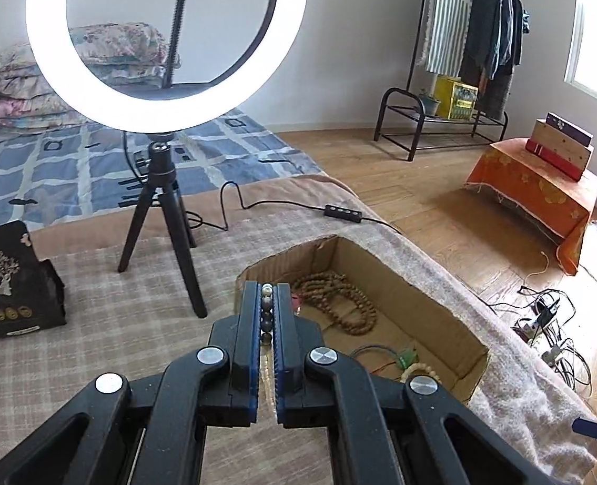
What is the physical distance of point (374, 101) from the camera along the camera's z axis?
209.8 centimetres

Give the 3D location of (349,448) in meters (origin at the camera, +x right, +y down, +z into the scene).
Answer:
(0.010, 0.036, 0.048)

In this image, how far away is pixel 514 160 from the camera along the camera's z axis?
52.61 inches

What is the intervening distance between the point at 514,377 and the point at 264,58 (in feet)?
1.630

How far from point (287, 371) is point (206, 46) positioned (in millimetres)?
1658

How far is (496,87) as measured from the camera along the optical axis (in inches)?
76.29

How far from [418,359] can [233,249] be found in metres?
0.298

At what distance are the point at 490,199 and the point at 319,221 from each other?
57.54 inches

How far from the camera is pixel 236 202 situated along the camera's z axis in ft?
1.889

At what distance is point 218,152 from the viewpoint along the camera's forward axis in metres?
0.768

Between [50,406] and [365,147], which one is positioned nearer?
[50,406]

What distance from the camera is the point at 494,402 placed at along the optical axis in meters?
0.316

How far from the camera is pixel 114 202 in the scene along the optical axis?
0.542 meters

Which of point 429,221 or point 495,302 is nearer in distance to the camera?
point 495,302

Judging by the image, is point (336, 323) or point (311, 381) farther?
point (336, 323)

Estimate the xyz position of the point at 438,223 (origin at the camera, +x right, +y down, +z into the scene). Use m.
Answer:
(0.599, -0.068, 1.297)

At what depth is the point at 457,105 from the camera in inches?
75.08

